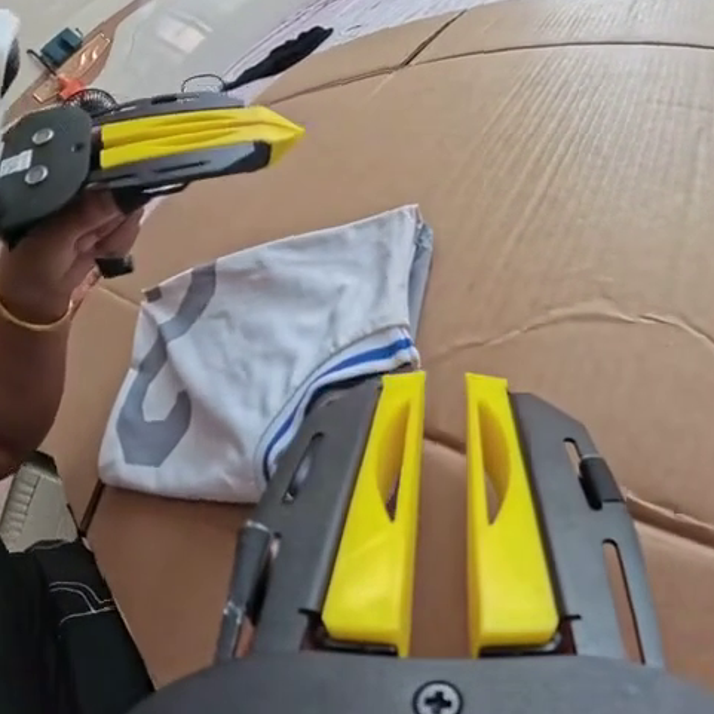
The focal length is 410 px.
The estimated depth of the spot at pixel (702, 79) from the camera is 33 centimetres.
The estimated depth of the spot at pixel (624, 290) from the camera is 27 centimetres.
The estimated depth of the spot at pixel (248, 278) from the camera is 48 centimetres.
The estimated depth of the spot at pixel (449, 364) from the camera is 32 centimetres.
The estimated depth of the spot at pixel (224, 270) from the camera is 51 centimetres.
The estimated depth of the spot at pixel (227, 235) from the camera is 68 centimetres.
